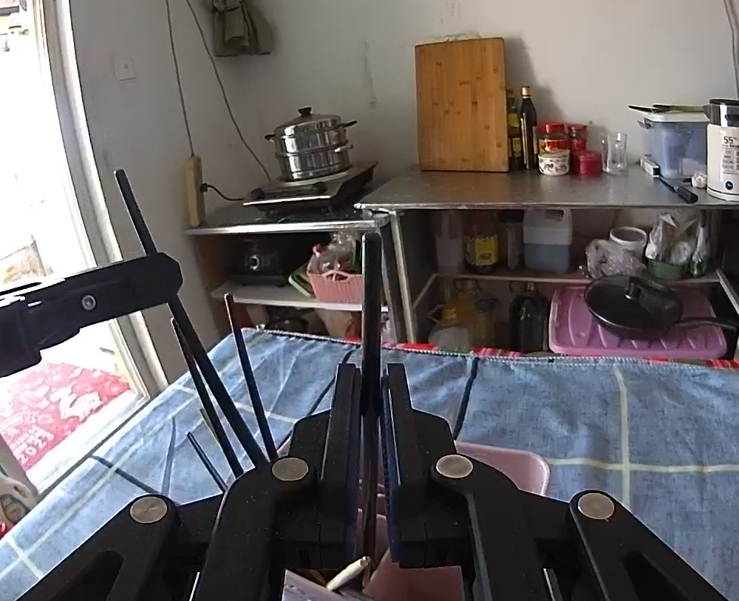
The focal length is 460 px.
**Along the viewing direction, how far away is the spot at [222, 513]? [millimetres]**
68 millimetres

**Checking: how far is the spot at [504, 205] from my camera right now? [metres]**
1.082 metres

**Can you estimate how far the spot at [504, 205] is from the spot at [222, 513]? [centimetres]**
110.9 centimetres

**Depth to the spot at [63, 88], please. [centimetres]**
102.2 centimetres

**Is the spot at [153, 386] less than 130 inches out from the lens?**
Yes

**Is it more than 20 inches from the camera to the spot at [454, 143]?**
Yes

